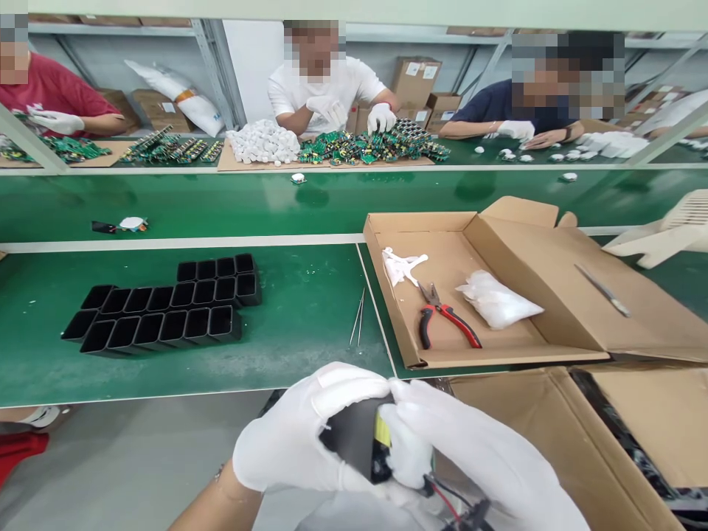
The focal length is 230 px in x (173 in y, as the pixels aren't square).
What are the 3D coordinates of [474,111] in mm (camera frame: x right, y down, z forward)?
(485, -845, 1062)

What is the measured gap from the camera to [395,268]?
484mm

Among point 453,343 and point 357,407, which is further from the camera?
point 453,343

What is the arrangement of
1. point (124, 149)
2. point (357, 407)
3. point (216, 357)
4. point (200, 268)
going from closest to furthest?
point (357, 407) → point (216, 357) → point (200, 268) → point (124, 149)

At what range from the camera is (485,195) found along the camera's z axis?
1486mm

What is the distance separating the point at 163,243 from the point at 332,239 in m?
0.354

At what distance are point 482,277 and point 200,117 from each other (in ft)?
9.759

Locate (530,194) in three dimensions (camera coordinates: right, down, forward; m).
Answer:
(0.921, -0.496, 1.401)

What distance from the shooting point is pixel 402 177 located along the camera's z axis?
1027 mm

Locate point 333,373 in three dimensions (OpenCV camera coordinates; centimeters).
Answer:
(-1.8, 11.6, 18.8)

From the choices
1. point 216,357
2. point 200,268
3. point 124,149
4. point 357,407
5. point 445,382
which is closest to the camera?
point 357,407

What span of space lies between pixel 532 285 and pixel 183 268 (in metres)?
0.619

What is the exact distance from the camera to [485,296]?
1.384 ft

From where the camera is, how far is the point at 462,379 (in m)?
0.419

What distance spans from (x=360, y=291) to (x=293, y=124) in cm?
90.3

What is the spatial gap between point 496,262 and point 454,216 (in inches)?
7.99

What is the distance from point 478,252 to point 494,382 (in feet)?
1.080

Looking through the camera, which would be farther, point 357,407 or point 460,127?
point 460,127

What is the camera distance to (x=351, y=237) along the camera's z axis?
1.817ft

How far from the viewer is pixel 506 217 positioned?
1.916 ft

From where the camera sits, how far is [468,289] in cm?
44.4

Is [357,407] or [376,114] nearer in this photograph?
[357,407]

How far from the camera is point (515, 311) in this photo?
41.3cm
